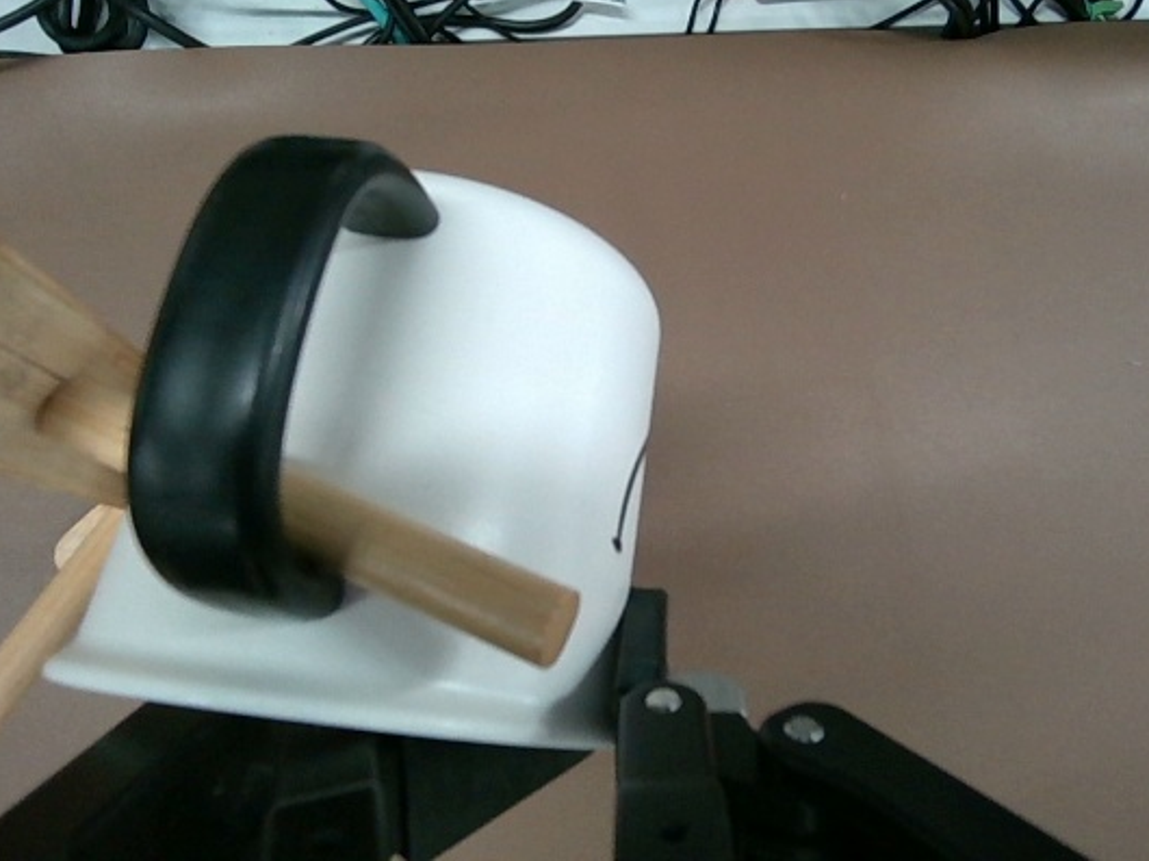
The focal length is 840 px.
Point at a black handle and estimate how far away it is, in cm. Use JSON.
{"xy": [246, 280], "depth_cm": 8.8}
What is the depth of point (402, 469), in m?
0.12
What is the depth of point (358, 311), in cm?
13.0
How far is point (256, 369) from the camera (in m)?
0.09
